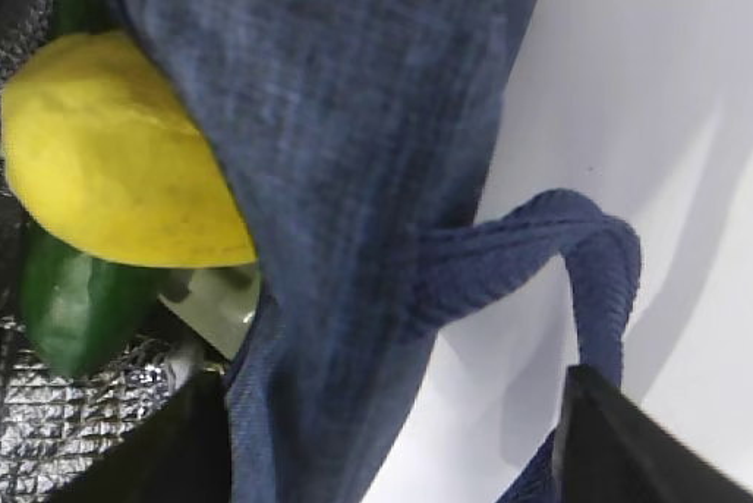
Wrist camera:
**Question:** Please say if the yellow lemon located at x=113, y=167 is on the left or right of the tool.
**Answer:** I'm going with left.

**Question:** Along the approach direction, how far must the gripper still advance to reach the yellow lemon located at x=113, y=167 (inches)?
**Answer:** 1.1 inches ahead.

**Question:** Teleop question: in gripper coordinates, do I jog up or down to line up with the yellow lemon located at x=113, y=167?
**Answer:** It's up in the gripper's frame.

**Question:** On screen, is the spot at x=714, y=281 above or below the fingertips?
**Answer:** The spot at x=714, y=281 appears above the fingertips in the picture.

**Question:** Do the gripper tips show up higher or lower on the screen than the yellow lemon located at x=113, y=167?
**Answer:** The gripper tips are lower in the image.

